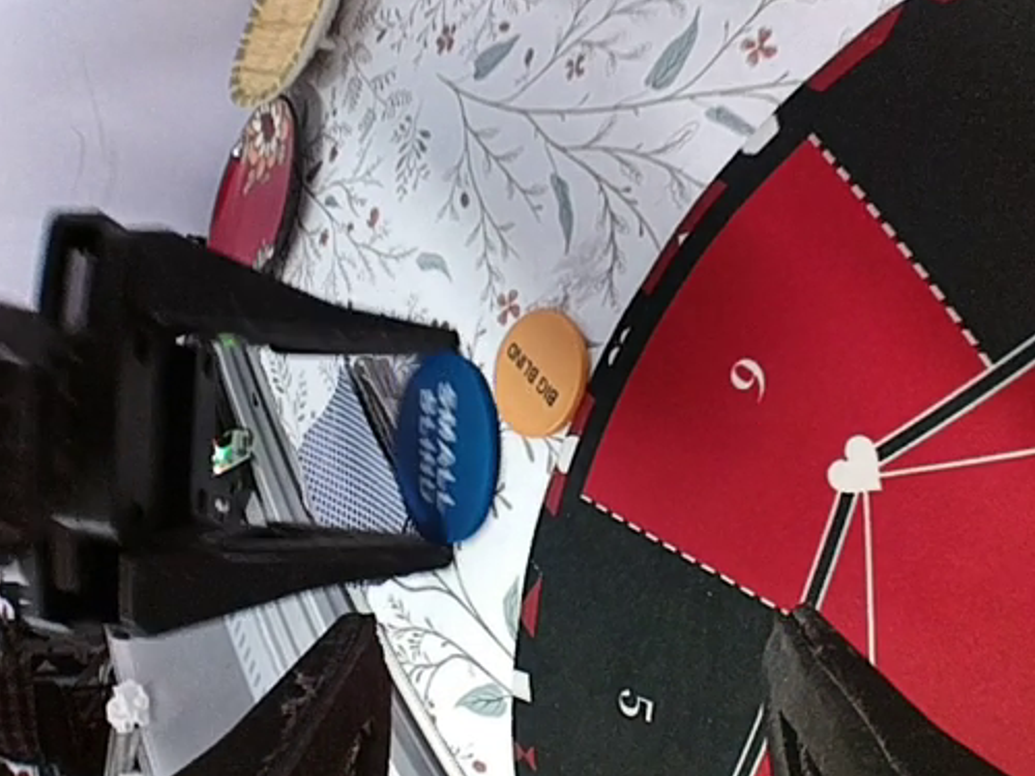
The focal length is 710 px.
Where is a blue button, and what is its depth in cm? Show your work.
Position in the image: (446, 454)
Edges: (448, 352), (448, 543)
Apparent size = 543 − 352 = 191 px
Actual size ≈ 4.6 cm
Distance = focal length × actual size / apparent size = 710 × 4.6 / 191 = 17.1 cm
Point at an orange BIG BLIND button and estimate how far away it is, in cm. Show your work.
Position in the image: (543, 367)
Edges: (542, 311), (542, 435)
Apparent size = 435 − 311 = 124 px
Actual size ≈ 4.7 cm
Distance = focal length × actual size / apparent size = 710 × 4.7 / 124 = 26.9 cm
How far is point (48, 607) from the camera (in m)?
0.120
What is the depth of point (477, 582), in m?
0.269
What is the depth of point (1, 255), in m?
0.523
